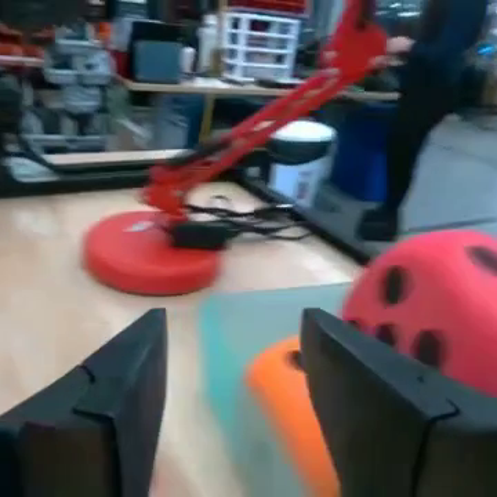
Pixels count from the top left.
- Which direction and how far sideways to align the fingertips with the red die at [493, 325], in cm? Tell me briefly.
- 8.5 cm to the right or so.
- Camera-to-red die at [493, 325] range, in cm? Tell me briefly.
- Roughly 14.3 cm.
